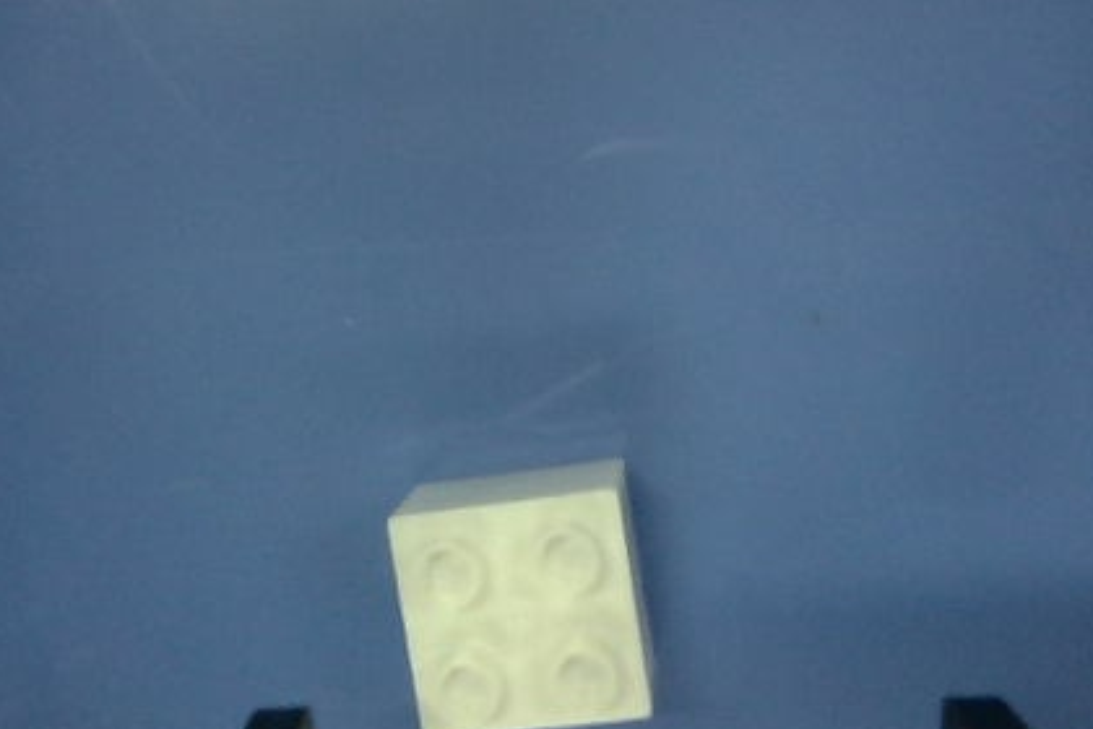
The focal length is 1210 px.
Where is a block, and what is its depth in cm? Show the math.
Location: (513, 563)
Endpoints: (405, 618), (637, 587)
Size in pixels = √((637 - 405)² + (618 - 587)²) = 234 px
Real size ≈ 3.1 cm
Depth = focal length × real size / size in pixels = 1210 × 3.1 / 234 = 16.0 cm
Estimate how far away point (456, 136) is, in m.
0.175
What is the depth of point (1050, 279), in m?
0.168
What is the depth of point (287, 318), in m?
0.181
